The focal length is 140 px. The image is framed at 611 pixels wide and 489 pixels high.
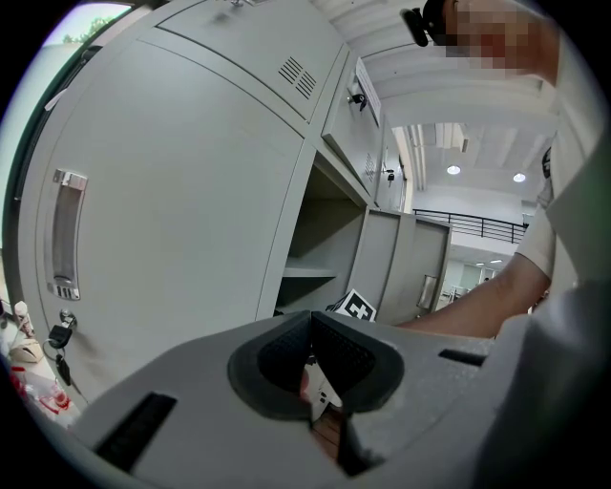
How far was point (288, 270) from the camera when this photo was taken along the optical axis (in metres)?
0.280

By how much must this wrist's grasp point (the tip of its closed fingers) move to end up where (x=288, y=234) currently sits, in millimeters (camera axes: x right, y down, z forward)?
(-34, -65, 92)

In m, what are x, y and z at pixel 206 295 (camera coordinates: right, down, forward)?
(-0.107, 0.056, 0.131)

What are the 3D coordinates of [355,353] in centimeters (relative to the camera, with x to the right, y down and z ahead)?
(2.6, 6.0, 6.4)

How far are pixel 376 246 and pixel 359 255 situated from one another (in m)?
0.054

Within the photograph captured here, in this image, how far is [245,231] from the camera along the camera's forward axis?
0.155m

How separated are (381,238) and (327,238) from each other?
17.5 cm

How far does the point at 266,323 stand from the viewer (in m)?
0.084

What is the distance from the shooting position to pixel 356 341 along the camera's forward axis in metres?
0.065

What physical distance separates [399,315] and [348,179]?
0.383m

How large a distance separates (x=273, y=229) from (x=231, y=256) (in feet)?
0.203

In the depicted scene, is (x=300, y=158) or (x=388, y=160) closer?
(x=300, y=158)

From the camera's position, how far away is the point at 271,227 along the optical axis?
0.180 m

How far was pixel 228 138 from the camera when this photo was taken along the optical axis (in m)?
0.119

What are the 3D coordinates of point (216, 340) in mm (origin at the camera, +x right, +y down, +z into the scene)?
(-49, 52, 61)

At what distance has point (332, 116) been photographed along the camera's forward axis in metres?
0.211

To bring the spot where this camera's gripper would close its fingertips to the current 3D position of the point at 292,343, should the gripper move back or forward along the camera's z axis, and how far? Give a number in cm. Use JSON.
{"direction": "back", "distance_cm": 2.9}

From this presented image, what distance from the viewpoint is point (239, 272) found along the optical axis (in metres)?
0.156

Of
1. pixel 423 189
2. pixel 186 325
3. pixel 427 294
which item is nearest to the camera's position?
pixel 186 325

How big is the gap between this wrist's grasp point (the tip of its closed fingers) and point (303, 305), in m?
0.428

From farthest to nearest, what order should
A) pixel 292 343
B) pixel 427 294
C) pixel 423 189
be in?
1. pixel 423 189
2. pixel 427 294
3. pixel 292 343

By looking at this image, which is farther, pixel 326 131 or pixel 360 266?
pixel 360 266

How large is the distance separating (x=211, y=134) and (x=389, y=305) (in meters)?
0.483

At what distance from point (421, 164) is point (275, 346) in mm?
6565

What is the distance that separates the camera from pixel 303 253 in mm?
547

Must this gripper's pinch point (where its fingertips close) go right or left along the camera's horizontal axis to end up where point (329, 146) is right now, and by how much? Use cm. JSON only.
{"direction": "right", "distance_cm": 3.4}

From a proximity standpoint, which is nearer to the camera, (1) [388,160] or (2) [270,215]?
(2) [270,215]
